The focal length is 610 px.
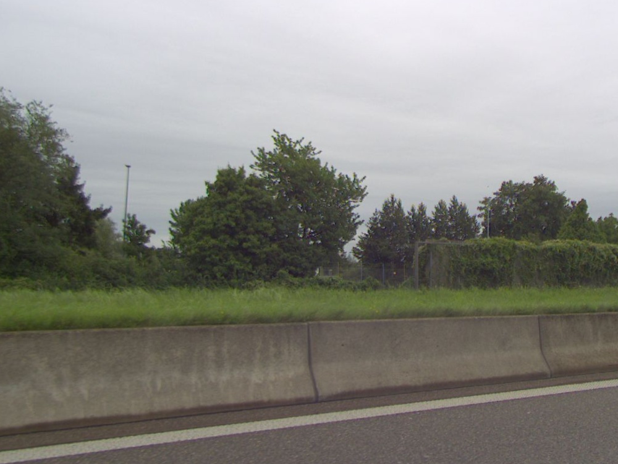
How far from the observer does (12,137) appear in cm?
3503

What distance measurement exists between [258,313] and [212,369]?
0.78m

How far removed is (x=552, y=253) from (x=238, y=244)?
82.2 ft

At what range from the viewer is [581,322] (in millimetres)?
8559

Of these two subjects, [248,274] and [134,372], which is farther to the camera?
[248,274]

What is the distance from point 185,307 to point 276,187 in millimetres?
35872

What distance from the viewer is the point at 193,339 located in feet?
20.1

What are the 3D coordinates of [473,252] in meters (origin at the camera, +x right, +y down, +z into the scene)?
(12.23, 1.45, 43.98)

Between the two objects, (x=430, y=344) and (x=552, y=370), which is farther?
(x=552, y=370)

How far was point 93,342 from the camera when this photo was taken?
5787 millimetres

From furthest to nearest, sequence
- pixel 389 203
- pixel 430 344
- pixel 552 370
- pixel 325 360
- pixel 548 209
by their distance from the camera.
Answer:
1. pixel 548 209
2. pixel 389 203
3. pixel 552 370
4. pixel 430 344
5. pixel 325 360

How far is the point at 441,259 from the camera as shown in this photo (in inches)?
1687

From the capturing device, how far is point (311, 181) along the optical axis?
4250cm

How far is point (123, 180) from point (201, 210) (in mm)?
5875

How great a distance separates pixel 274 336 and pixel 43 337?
218 cm

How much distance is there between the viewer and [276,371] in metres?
6.43

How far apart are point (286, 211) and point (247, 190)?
3.03 m

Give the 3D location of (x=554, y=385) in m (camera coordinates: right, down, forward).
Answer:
(2.98, 1.79, 7.06)

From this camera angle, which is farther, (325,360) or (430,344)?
(430,344)

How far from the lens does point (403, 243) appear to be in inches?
2374

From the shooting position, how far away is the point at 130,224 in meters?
40.0

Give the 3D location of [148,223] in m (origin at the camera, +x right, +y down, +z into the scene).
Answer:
(-10.19, -0.46, 40.37)

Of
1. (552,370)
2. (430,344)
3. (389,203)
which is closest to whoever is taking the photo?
(430,344)
